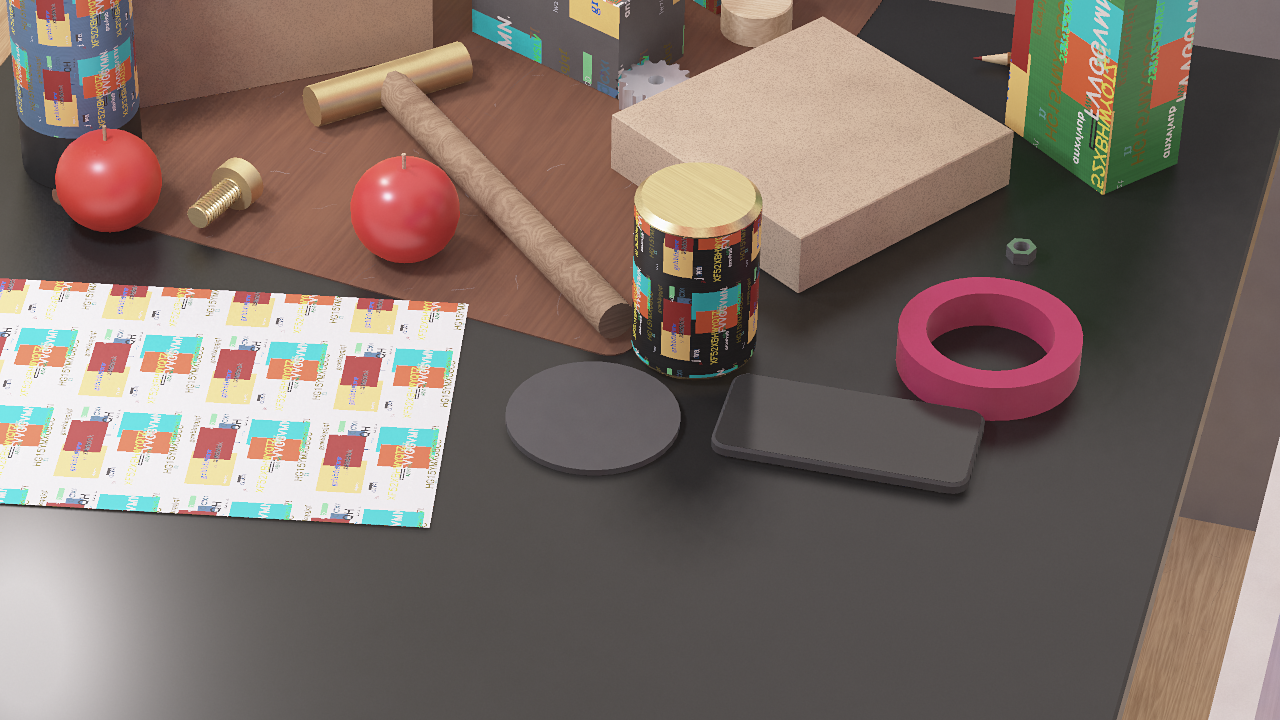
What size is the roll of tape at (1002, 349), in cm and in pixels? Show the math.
Real span ≈ 10.7 cm
Edge pixels: (897, 340), (1080, 357)
Span in pixels = √((1080 - 897)² + (357 - 340)²) = 184 px
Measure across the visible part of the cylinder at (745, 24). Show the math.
Real span ≈ 4.7 cm
Edge pixels: (720, 24), (791, 24)
Span in pixels = 791 - 720 = 71 px
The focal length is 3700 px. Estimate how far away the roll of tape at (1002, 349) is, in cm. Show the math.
Distance = focal length × real span / span in pixels = 3700 × 10.7 / 184 = 215.2 cm
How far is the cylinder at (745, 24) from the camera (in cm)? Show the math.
Distance = focal length × real span / span in pixels = 3700 × 4.7 / 71 = 244.9 cm
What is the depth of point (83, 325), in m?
2.204
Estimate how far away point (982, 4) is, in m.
2.837
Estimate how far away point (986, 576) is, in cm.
203.9
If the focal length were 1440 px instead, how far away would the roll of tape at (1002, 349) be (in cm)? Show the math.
Distance = focal length × real span / span in pixels = 1440 × 10.7 / 184 = 83.7 cm
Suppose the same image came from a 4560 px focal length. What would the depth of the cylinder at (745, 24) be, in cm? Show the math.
Distance = focal length × real span / span in pixels = 4560 × 4.7 / 71 = 301.9 cm
